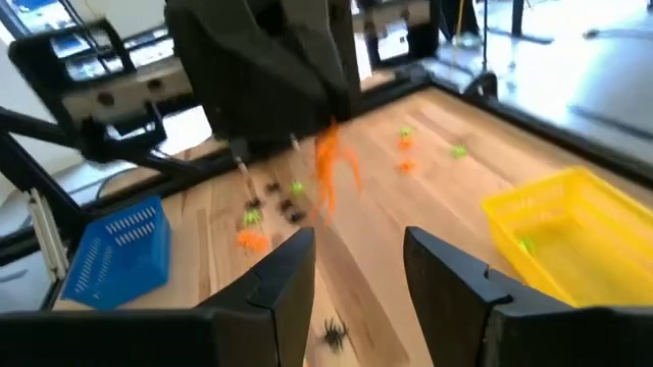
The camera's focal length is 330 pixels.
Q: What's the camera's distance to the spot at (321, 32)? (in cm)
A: Approx. 11.2 cm
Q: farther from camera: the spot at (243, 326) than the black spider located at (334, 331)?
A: No
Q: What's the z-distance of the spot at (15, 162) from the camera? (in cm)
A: Approx. 50.1 cm
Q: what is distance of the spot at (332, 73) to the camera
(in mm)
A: Approx. 94 mm
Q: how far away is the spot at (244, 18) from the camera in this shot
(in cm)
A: Approx. 11.9 cm
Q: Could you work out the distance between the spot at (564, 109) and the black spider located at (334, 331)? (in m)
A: Approx. 2.295 m
